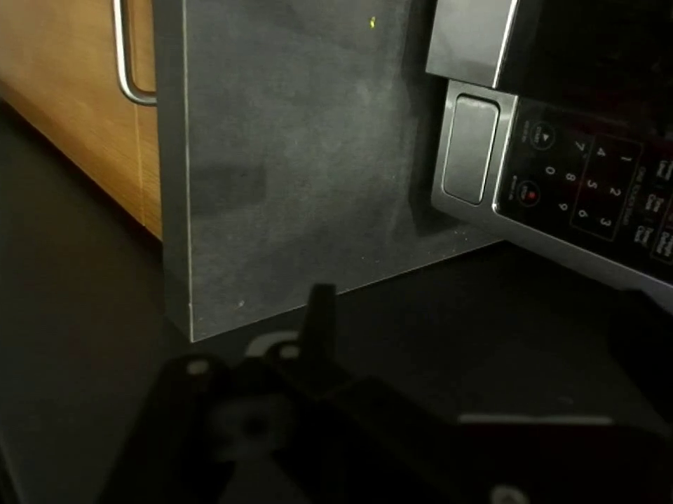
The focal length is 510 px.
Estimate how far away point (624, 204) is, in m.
0.279
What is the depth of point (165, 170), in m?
0.292
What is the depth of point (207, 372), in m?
0.104
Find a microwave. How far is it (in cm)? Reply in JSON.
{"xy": [636, 145], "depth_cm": 26.7}
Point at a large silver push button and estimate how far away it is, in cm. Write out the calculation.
Location: (474, 123)
Opposite edges: (460, 198), (478, 99)
Span in pixels = √((478 - 460)² + (198 - 99)²) = 101 px
True span ≈ 6.5 cm
Depth = focal length × true span / span in pixels = 510 × 6.5 / 101 = 32.8 cm
